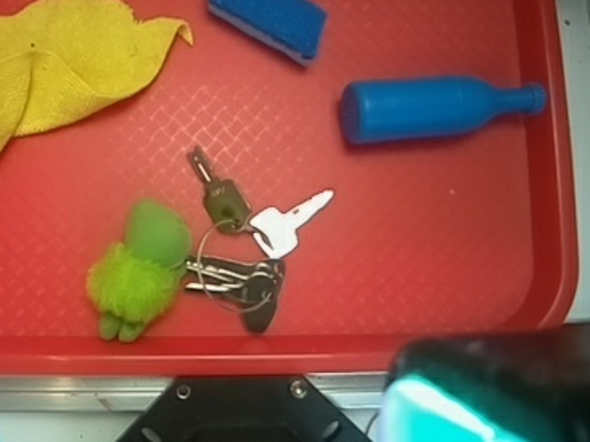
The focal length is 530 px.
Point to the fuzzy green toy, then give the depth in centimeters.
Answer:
(139, 267), 28.4 centimetres
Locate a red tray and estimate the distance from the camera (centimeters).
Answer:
(465, 270), 34.7 centimetres
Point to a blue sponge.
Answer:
(267, 8)
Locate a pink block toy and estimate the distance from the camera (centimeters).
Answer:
pink block toy not visible
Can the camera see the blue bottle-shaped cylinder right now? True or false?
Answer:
true
